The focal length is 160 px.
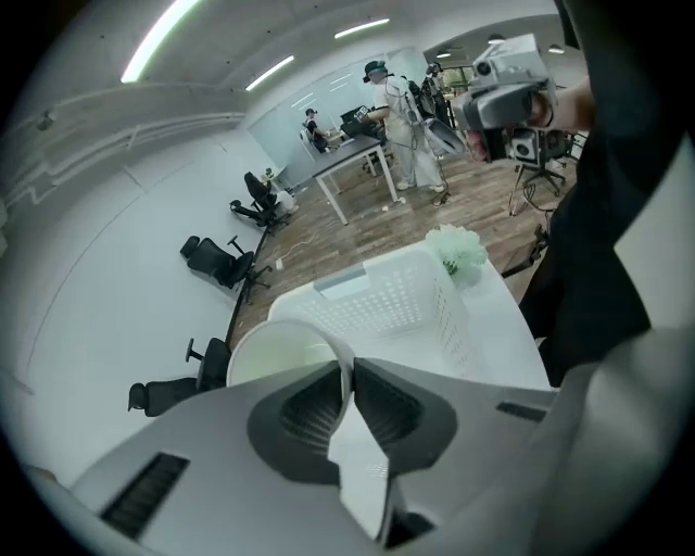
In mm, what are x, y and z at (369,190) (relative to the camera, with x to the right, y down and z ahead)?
(370, -1422, 2446)

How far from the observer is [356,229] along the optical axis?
2.03 meters

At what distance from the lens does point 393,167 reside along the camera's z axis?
8.435 feet

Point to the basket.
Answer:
(404, 306)

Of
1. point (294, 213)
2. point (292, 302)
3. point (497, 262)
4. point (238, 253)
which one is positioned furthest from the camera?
point (294, 213)

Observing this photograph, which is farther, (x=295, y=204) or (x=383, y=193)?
(x=295, y=204)

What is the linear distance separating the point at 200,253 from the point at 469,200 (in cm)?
348.7

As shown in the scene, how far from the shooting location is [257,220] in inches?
120.84

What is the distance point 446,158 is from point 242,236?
395.0cm

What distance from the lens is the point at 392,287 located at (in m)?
0.24

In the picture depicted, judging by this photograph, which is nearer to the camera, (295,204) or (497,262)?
(497,262)

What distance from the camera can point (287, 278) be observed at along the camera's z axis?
86.15 inches

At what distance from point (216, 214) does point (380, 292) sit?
3476 millimetres

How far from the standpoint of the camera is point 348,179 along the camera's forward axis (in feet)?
10.29

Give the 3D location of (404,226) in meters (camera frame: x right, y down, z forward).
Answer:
(0.622, -0.564, 1.671)

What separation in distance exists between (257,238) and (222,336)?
2.16 meters

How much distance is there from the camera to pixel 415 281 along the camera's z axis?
22.6 cm

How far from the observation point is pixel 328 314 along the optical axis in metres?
0.29
